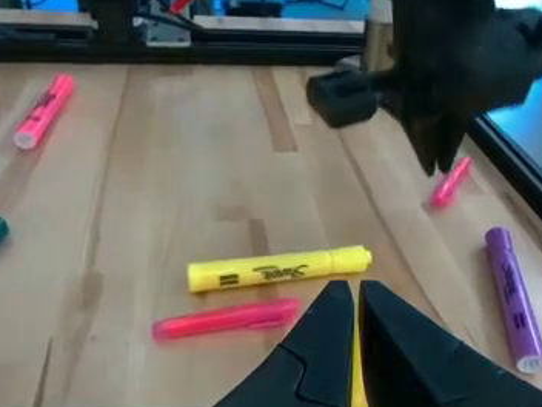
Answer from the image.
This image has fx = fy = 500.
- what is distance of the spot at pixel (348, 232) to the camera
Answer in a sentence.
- It's roughly 37.3 centimetres from the lens.
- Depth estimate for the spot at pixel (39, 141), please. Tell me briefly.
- Close to 45.5 centimetres.
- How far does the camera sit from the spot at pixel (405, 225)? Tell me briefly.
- Depth: 38.2 centimetres.
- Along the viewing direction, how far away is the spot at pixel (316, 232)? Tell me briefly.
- About 37.1 centimetres.
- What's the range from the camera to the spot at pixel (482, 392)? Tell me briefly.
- Looks like 5.9 centimetres.
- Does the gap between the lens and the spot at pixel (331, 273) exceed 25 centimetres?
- yes
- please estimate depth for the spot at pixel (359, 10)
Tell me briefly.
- Maybe 350.8 centimetres.
